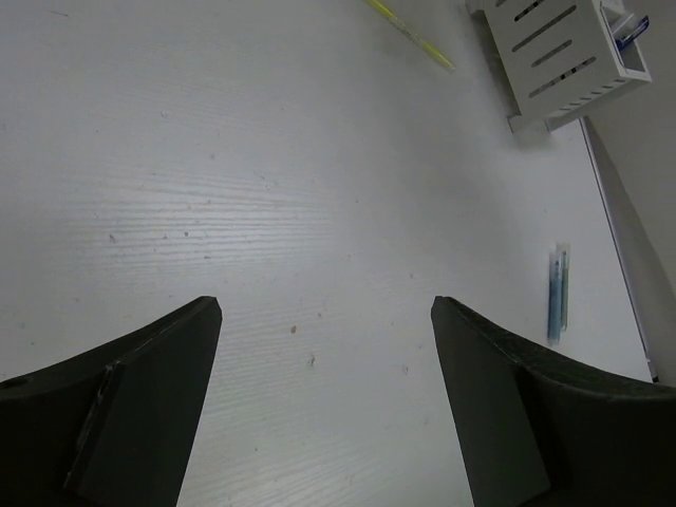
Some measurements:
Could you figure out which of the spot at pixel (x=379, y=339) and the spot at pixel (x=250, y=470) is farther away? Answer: spot at pixel (x=379, y=339)
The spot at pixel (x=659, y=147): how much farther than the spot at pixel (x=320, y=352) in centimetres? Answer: 34.7
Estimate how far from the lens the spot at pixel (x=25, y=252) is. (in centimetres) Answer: 21.8
